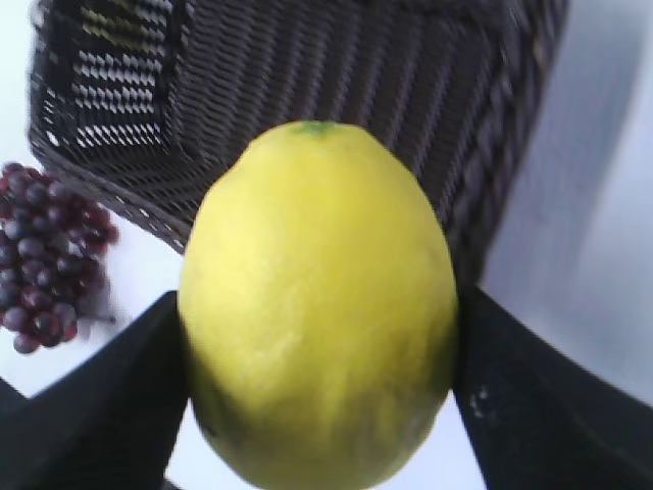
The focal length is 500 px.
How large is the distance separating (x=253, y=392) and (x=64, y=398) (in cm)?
3.0

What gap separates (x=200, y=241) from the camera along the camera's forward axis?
10.0cm

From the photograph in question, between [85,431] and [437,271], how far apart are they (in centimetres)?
6.8

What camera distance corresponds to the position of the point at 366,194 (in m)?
0.10

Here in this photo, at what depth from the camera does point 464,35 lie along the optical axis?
23.8cm

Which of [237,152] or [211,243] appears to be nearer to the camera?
[211,243]

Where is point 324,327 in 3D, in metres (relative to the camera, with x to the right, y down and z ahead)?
(-0.001, 0.018, 0.089)

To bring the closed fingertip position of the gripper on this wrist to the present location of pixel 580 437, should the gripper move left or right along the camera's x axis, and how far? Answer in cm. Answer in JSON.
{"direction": "right", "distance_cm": 3.4}

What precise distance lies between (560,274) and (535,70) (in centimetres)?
12.2

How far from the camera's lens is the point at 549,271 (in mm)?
237

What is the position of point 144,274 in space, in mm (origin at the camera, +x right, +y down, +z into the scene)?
(-138, 36, 376)

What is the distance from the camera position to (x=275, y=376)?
0.292ft

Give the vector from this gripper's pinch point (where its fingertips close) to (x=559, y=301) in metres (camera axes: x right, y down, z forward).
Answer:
(0.109, 0.010, 0.115)

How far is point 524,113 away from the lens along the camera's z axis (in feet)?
0.48

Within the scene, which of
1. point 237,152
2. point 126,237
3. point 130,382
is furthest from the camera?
point 126,237

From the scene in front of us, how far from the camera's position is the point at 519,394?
0.08 meters

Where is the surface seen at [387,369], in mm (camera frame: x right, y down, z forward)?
(11, 27, 94)

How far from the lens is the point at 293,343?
88 mm

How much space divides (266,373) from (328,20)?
9.01 inches

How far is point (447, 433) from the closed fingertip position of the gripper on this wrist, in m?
0.18

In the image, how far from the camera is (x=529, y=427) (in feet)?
0.27

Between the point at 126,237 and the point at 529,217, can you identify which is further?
the point at 126,237

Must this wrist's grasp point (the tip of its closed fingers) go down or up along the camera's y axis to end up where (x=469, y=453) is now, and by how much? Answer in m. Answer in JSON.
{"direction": "down", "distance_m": 0.091}

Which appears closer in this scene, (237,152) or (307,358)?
(307,358)

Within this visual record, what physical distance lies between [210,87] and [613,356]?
265 mm

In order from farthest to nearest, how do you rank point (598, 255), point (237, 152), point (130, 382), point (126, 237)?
point (126, 237)
point (237, 152)
point (598, 255)
point (130, 382)

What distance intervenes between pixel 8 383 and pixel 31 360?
0.177ft
